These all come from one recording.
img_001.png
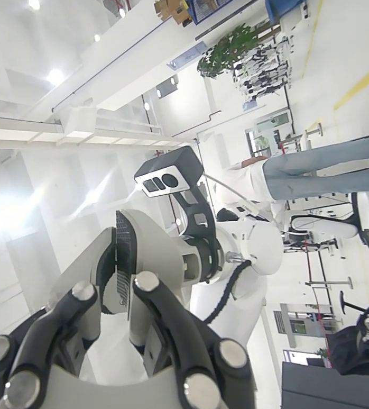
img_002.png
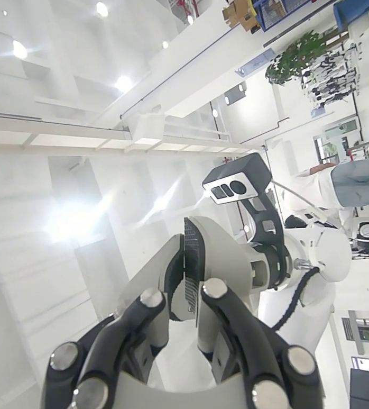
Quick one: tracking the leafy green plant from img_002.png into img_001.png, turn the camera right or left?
left
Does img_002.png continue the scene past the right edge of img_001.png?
no
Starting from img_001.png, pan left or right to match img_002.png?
left
